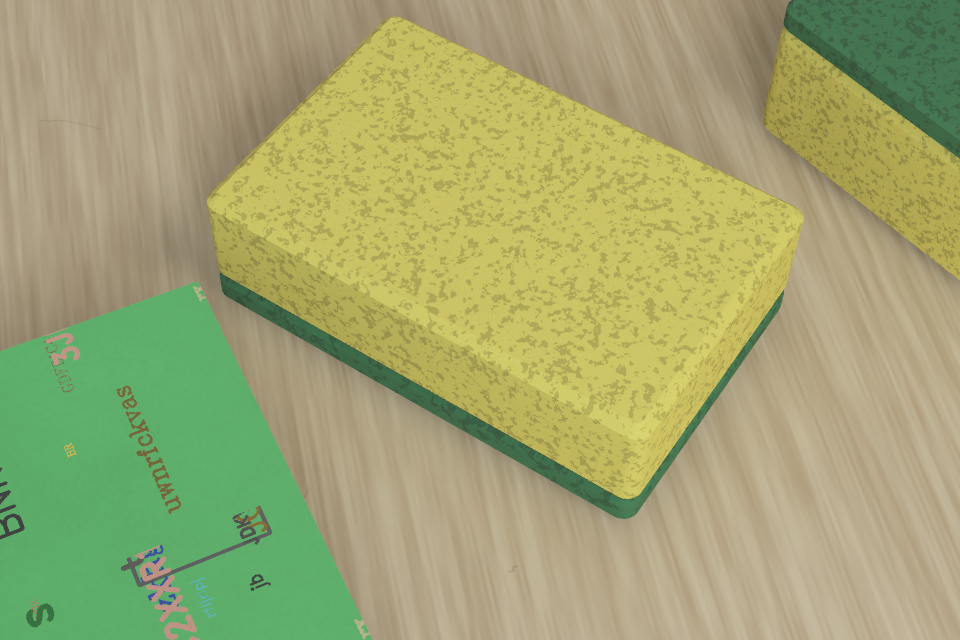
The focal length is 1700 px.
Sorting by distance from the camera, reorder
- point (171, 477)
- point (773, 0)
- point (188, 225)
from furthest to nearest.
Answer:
point (773, 0) > point (188, 225) > point (171, 477)

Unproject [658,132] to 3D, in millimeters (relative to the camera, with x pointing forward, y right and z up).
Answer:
(359, 38, 40)

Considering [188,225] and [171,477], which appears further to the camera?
[188,225]

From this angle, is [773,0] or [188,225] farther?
[773,0]

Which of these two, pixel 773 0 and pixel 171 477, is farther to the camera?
pixel 773 0

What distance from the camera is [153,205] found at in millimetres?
344

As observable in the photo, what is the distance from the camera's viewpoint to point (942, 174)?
321 mm

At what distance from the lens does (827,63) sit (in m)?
0.332

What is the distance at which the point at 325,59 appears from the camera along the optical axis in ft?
1.213

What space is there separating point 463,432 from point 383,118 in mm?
61

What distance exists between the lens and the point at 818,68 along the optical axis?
33.3 centimetres

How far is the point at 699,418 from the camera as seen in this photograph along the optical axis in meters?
0.311

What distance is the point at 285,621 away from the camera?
0.265 meters

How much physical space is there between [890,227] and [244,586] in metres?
0.155

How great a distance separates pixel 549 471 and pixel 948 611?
7.3cm

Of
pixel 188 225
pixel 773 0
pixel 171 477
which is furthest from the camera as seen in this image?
pixel 773 0

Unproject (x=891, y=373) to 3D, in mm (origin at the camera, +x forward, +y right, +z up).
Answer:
(322, 78, -10)

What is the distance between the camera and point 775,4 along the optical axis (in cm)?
38.3

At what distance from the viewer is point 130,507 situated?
0.276m

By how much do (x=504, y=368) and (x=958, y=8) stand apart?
12.1 cm

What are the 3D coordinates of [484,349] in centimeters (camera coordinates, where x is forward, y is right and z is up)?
(28.9, 0.1, -0.5)

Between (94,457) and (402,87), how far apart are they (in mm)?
94

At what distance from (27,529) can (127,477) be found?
0.018 meters
